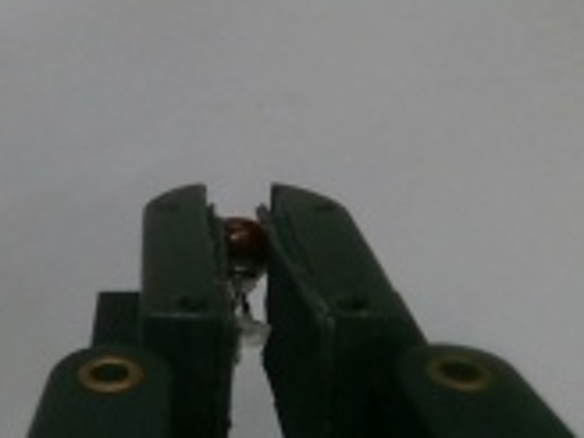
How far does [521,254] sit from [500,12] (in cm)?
7.0

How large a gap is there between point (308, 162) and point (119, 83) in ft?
0.158

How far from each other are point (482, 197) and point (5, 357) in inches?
4.35

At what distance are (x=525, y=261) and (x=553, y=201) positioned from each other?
0.018 m

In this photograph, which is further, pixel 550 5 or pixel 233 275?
pixel 550 5

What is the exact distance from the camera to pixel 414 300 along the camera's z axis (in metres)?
0.169

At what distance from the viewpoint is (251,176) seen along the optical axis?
175 millimetres

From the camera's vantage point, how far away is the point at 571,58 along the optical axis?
0.209 metres

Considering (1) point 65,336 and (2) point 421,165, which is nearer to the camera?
(1) point 65,336

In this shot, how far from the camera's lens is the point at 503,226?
182 mm

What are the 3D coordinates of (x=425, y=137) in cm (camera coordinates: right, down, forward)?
(3.0, -1.9, 18.9)

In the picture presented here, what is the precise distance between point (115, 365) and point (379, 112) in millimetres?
131

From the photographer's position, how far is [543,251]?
181 millimetres

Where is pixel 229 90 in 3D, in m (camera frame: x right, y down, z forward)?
(-0.015, -0.031, 0.185)

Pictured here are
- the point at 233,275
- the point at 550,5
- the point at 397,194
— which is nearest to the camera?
the point at 233,275

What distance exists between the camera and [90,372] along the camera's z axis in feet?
0.228

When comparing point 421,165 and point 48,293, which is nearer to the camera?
point 48,293

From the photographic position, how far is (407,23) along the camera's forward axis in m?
0.205

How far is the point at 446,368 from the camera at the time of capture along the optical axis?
7.5 cm

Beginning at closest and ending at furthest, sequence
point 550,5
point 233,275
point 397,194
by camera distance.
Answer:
1. point 233,275
2. point 397,194
3. point 550,5

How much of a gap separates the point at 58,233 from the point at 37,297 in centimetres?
1.5

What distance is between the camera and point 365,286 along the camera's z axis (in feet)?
0.267

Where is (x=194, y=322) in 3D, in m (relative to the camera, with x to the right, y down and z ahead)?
(-0.010, 0.010, 0.076)
